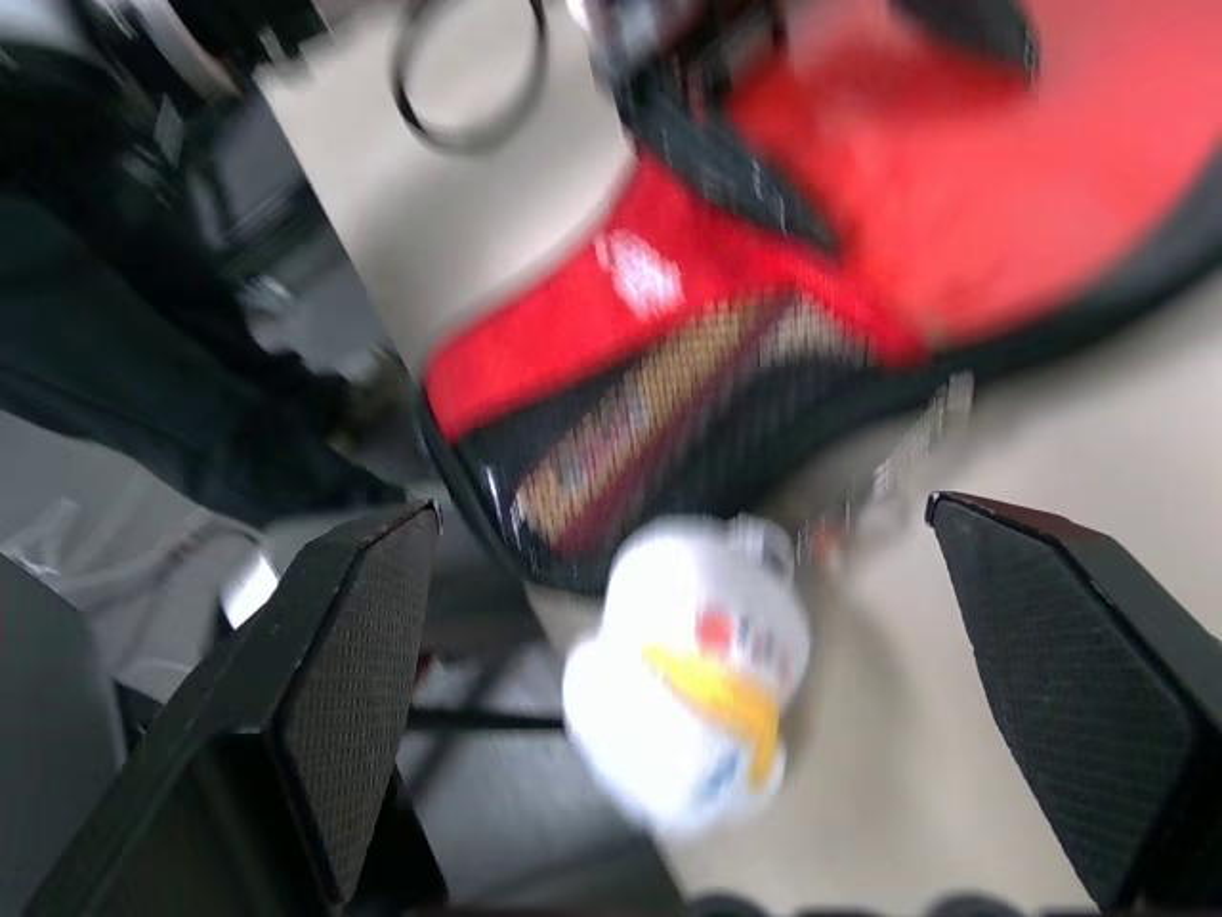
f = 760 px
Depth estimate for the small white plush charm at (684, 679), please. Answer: 16.9 cm.
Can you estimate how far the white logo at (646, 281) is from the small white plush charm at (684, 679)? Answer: 12.2 cm.
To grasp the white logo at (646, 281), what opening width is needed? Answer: 1.7 cm.
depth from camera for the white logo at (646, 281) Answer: 23.2 cm.
